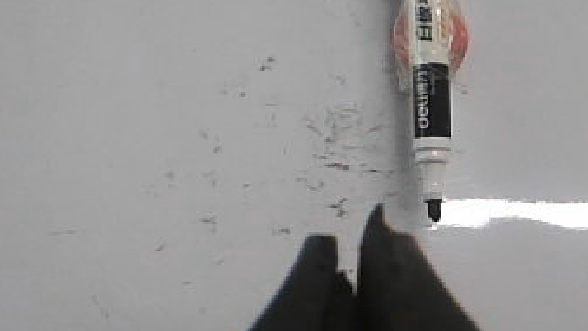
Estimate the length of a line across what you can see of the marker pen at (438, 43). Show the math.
True size ≈ 2.8 cm
Opposite edges: (394, 43), (467, 43)
Size in pixels = 467 − 394 = 73 px
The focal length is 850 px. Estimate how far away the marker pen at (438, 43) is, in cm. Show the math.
Distance from the camera = focal length × true size ÷ size in pixels = 850 × 2.8 ÷ 73 = 32.6 cm
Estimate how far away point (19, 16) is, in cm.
34.8
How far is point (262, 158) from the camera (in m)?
0.34
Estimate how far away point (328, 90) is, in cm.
34.3
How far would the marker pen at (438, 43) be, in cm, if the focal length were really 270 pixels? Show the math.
Distance from the camera = focal length × true size ÷ size in pixels = 270 × 2.8 ÷ 73 = 10.4 cm
